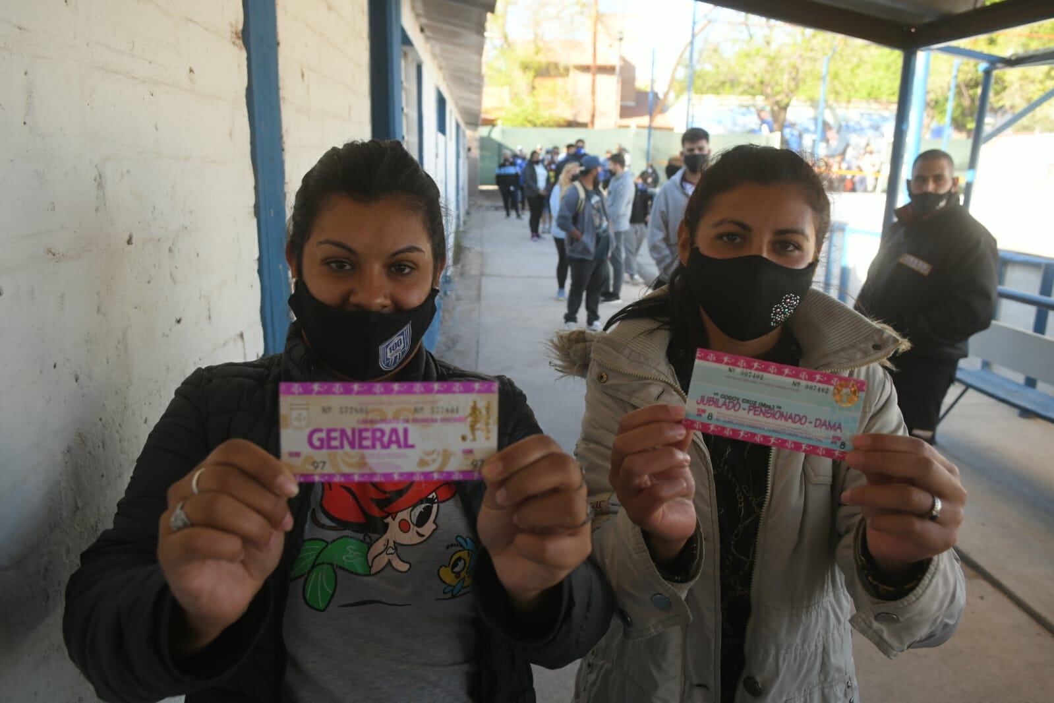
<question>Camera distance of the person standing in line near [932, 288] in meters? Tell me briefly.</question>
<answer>About 4.66 m.</answer>
